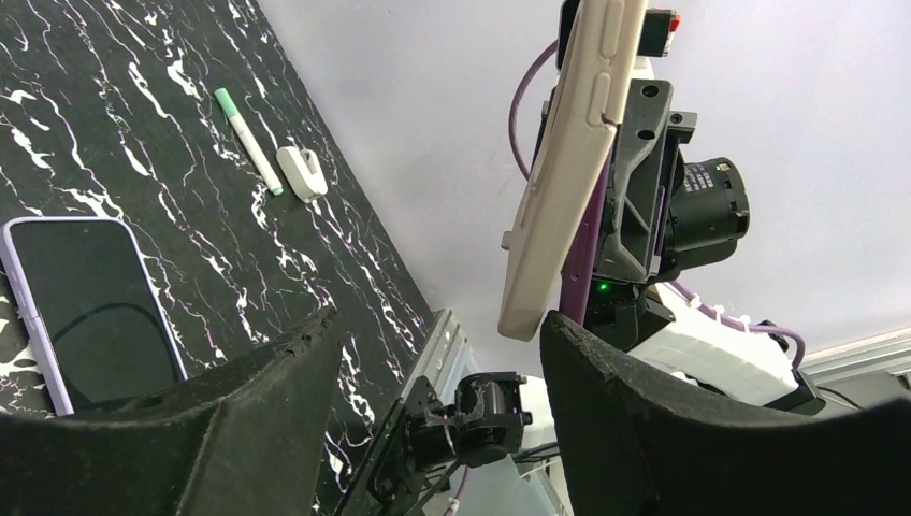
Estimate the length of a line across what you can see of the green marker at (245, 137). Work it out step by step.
Real size ≈ 12.3 cm
Edges: (217, 89), (279, 194)
Apparent size = √((279 − 217)² + (194 − 89)²) = 122 px
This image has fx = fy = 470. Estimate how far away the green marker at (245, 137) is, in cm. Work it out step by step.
Distance from the camera = focal length × real size / apparent size = 470 × 12.3 / 122 = 47.4 cm
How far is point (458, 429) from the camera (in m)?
0.489
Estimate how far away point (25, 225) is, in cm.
27.1
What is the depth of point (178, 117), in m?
0.428
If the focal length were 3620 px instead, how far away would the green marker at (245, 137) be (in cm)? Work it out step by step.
Distance from the camera = focal length × real size / apparent size = 3620 × 12.3 / 122 = 365.0 cm
